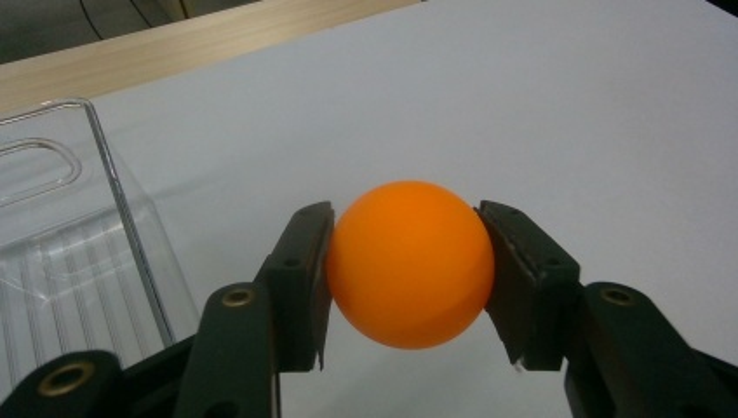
Is it pixel 479,188 or the smooth round orange ball located at 409,263 that's closer to the camera?
=> the smooth round orange ball located at 409,263
Which of pixel 234,187 or pixel 378,131 is the shorter distance from the camera?
=> pixel 234,187
depth of pixel 47,192
=> roughly 0.223 m
How far from the camera would you say pixel 185,75 is?
=> roughly 0.286 m
In three-dimensional space, how far apart are the smooth round orange ball located at 409,263 and pixel 185,75?
=> roughly 0.286 m
What depth does the camera see pixel 700,244 at?
=> roughly 0.243 m
